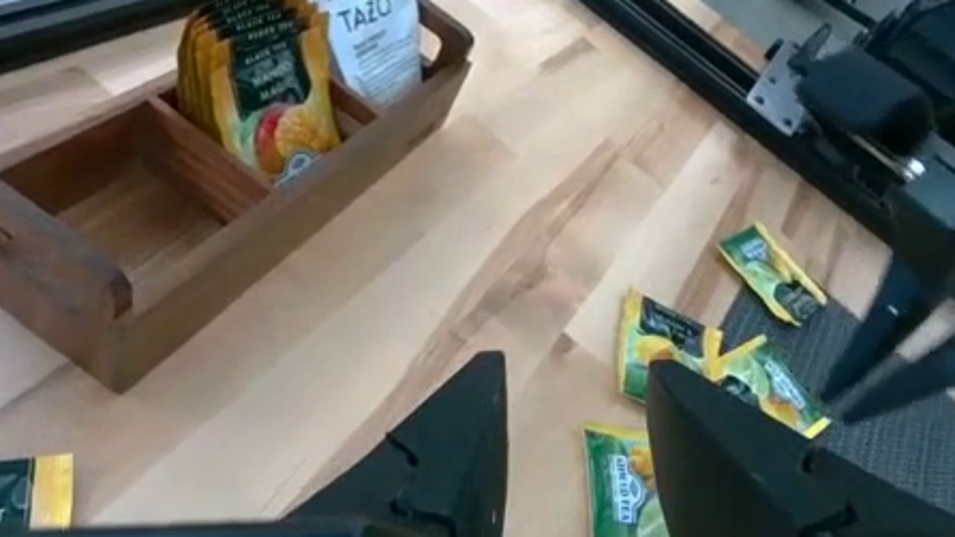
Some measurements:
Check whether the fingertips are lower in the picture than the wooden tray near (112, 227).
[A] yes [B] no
A
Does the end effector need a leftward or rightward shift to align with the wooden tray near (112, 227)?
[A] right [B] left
B
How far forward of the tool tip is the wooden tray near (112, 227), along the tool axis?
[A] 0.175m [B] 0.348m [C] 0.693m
A
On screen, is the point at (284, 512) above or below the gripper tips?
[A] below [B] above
A
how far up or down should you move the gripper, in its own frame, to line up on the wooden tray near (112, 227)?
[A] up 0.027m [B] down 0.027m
B
